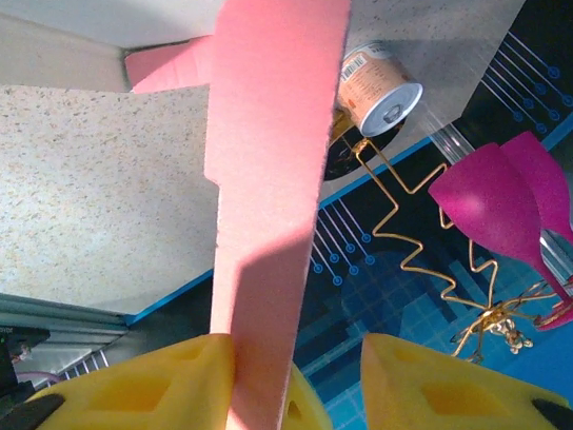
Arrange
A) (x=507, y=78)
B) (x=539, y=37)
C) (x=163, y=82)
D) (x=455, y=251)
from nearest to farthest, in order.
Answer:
(x=163, y=82), (x=539, y=37), (x=507, y=78), (x=455, y=251)

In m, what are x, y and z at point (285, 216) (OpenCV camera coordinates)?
(0.000, 0.000, 0.080)

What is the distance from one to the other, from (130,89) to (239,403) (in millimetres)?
234

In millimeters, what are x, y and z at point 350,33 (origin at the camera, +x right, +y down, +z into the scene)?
(59, -169, 374)

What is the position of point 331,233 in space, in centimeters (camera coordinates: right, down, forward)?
(8.8, 3.6, 80.6)

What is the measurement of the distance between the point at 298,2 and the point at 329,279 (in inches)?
28.86

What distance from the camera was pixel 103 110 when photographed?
11.58 inches

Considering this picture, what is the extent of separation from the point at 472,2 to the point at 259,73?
0.469 meters

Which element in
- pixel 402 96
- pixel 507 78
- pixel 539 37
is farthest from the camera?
pixel 507 78

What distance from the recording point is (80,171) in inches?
13.20

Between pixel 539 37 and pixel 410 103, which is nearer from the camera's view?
pixel 410 103

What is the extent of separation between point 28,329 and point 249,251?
22.42 inches

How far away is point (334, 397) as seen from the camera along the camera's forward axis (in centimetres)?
71.8

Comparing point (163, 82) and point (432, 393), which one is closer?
point (432, 393)

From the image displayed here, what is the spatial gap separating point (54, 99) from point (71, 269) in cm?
25.9

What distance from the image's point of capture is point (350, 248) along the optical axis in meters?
0.795

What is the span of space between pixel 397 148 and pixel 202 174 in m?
0.416

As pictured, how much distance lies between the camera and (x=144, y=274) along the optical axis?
1.952ft

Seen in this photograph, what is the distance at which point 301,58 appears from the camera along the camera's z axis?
0.235 feet

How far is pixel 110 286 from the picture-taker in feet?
1.839

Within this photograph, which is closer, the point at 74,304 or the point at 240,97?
the point at 240,97

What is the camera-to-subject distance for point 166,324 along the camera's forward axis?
2.571ft

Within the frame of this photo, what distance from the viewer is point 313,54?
0.230 ft
